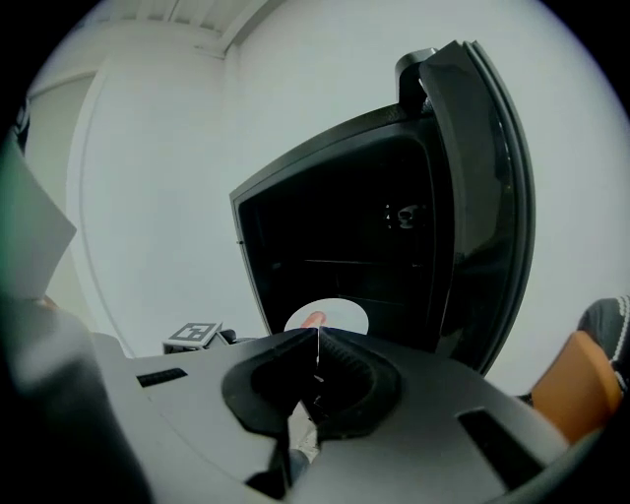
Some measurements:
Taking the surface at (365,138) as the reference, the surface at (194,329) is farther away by 0.04 m.
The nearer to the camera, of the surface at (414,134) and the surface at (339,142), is the surface at (414,134).
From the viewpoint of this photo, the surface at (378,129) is 0.10 m away.
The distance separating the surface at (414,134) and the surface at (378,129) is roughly 0.03 m.
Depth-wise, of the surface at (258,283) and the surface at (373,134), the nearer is the surface at (373,134).
